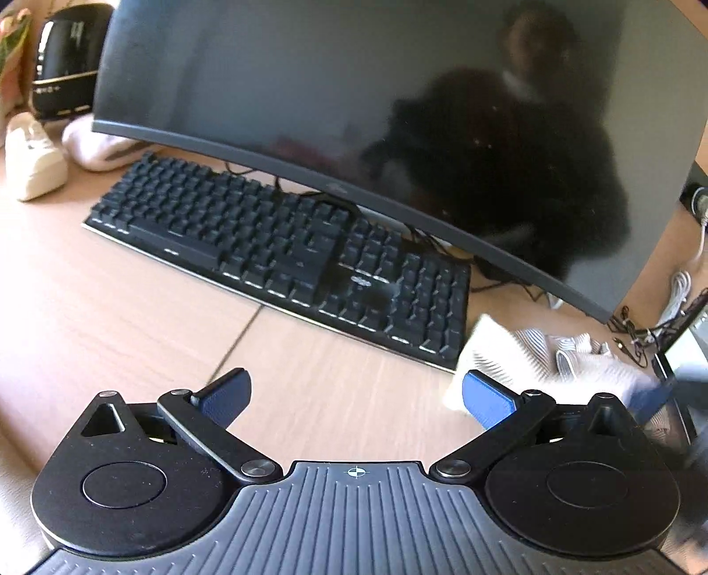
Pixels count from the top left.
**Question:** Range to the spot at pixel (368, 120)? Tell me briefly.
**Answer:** Close to 25.8 centimetres.

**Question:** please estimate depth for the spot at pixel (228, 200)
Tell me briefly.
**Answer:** 30.4 centimetres, roughly.

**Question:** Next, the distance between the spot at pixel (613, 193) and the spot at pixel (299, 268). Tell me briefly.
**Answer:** About 32.0 centimetres.

